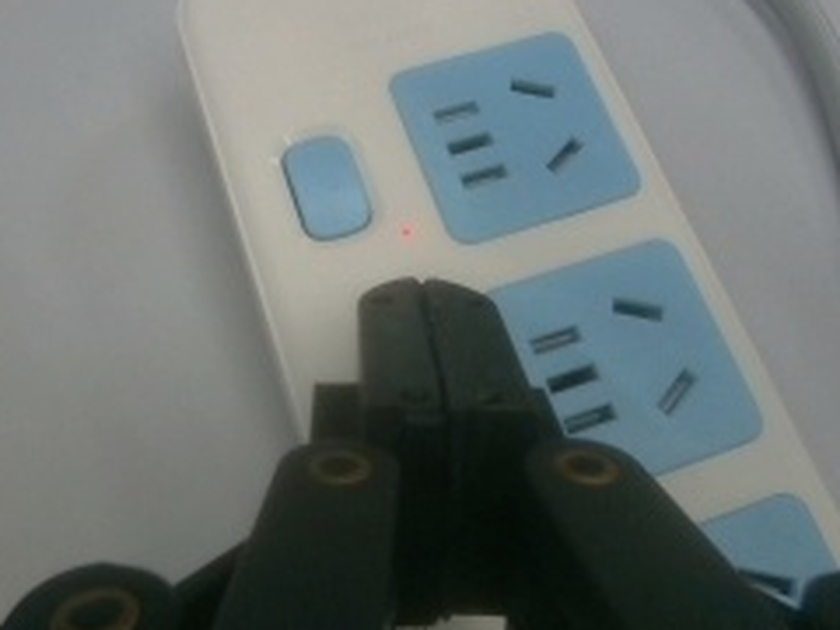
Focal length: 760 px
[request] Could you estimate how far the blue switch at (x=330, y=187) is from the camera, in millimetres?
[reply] 124 mm
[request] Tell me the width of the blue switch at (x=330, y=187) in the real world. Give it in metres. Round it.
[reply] 0.01 m
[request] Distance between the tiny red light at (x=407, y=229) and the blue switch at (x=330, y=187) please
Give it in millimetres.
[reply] 14 mm
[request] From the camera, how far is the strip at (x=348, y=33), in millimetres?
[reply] 134 mm
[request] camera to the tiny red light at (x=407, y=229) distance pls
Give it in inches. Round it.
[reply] 5 in
